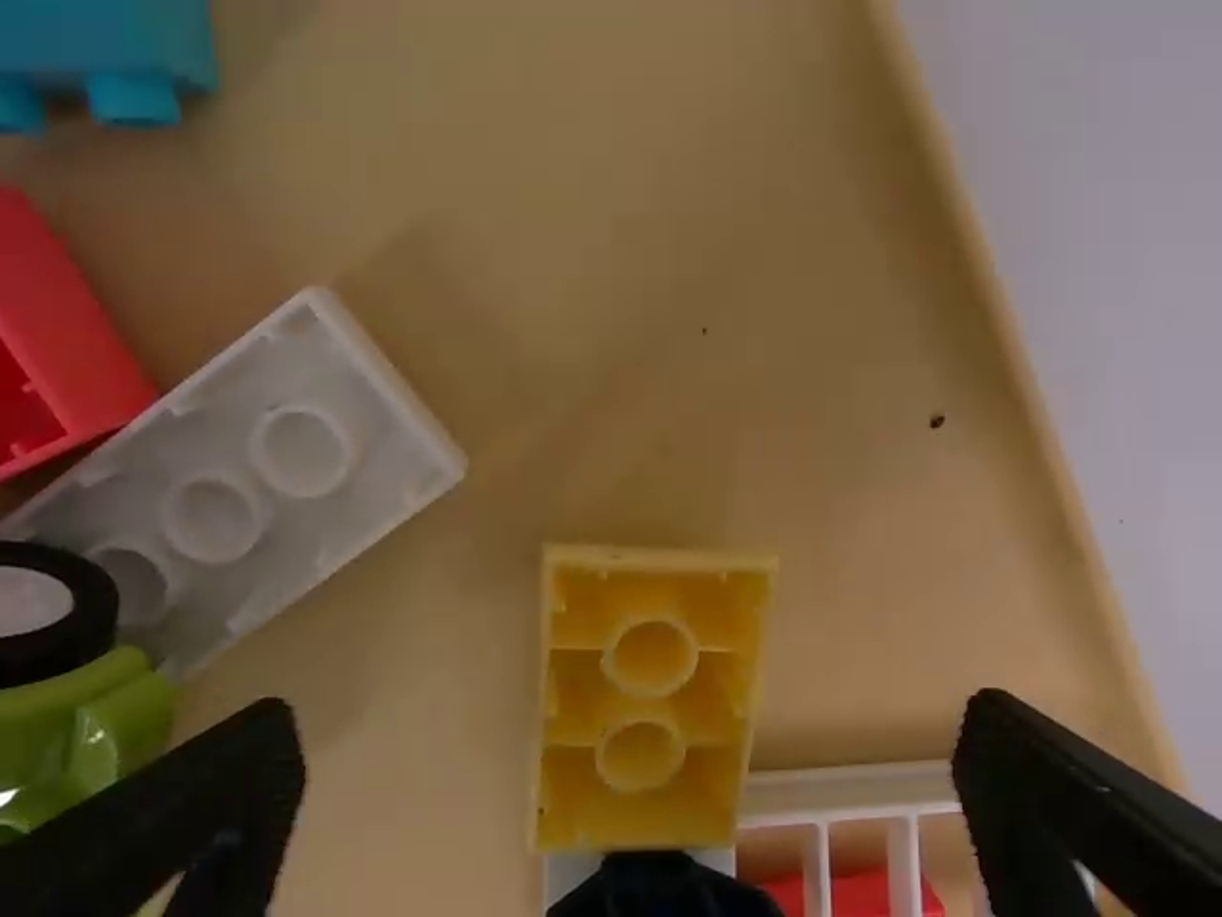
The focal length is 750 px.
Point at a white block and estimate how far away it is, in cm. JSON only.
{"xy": [260, 480], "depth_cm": 10.3}
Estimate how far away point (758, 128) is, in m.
0.10
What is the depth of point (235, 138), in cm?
10.0
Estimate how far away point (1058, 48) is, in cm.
11.0
